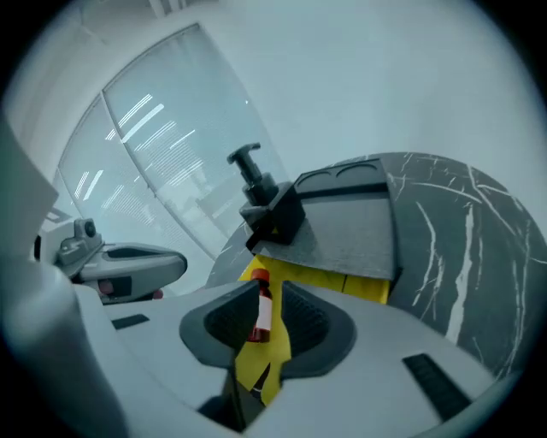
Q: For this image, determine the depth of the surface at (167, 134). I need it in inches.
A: Estimated at 29.4 in.
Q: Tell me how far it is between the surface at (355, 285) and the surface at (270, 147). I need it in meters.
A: ~1.146 m
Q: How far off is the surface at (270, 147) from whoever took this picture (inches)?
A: Roughly 41.0 in.
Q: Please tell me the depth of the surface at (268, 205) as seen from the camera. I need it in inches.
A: 6.0 in or so.
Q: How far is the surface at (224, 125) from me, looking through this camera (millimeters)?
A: Around 860 mm.
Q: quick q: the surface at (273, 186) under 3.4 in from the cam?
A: No
